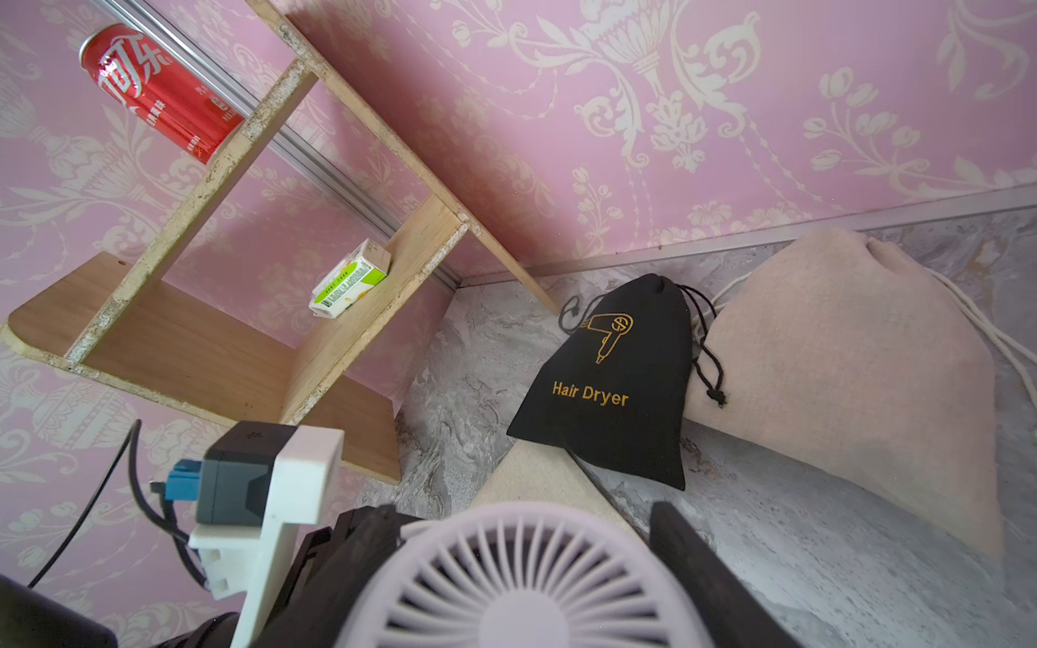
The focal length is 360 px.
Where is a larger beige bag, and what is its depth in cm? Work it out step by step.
Location: (848, 347)
Edge pixels: (840, 476), (931, 275)
Span in the image = √((931 − 840)² + (476 − 275)²) = 221 px
Real span ≈ 15.3 cm
Distance = focal length × real span / span in the image = 360 × 15.3 / 221 = 24.9 cm
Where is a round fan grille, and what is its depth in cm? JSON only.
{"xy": [516, 574], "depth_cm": 8.8}
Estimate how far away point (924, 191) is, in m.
0.349
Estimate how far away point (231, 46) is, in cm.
53.8
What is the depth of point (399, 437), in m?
0.696
